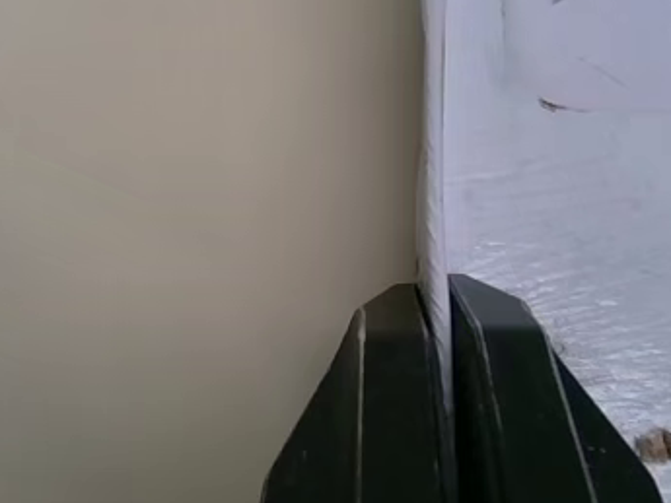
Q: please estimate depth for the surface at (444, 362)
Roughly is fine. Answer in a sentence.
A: The z-distance from the camera to the surface at (444, 362) is 7 centimeters.
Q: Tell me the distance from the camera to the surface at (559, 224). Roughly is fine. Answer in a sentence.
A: The depth at the surface at (559, 224) is 11 centimeters.
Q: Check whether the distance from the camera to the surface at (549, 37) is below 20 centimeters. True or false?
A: true
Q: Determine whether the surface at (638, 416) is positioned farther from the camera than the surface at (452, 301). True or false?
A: true
